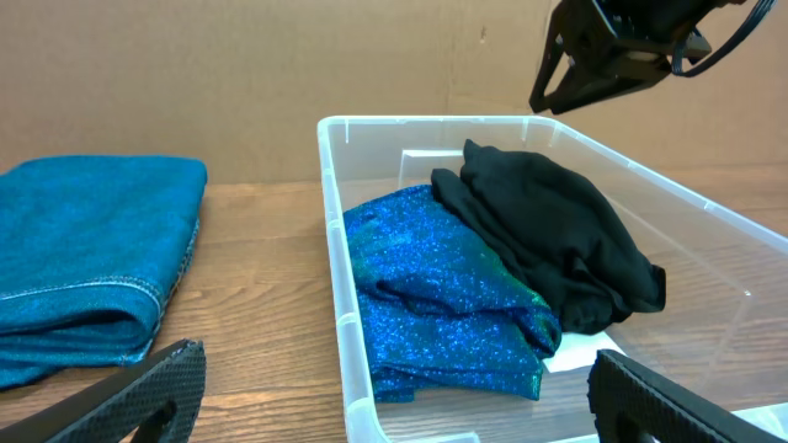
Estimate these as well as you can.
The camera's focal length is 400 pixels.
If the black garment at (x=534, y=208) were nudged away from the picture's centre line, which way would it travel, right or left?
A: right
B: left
A
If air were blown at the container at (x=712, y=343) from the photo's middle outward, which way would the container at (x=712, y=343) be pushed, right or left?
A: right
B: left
A
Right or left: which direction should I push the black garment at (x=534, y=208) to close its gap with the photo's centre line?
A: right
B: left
B
